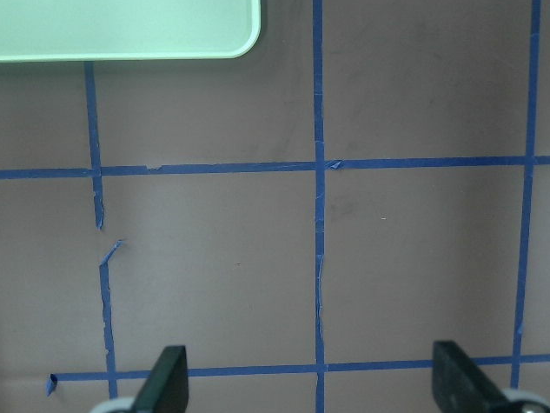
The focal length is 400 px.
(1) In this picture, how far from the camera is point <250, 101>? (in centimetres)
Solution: 43.1cm.
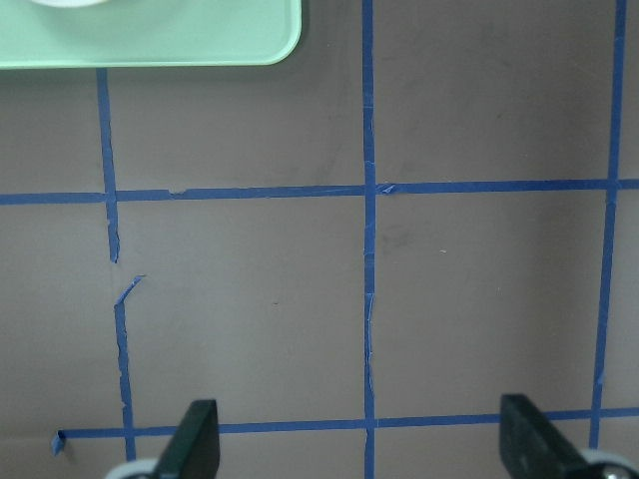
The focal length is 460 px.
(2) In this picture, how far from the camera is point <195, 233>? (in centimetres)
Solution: 43.9cm.
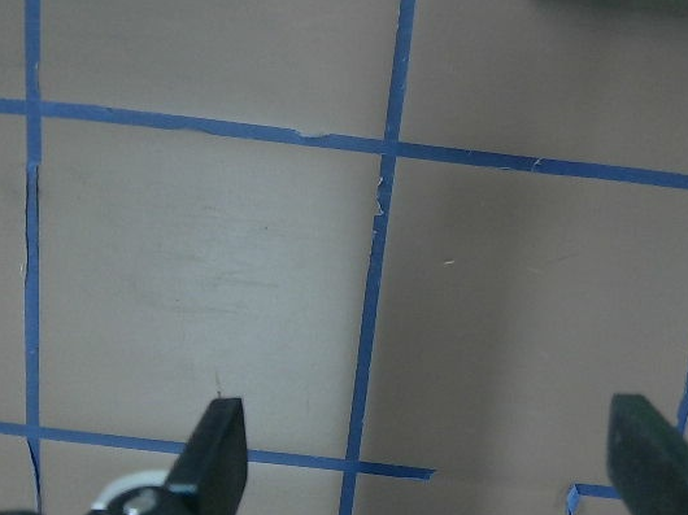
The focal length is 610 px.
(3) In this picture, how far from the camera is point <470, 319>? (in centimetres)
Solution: 42.2cm.
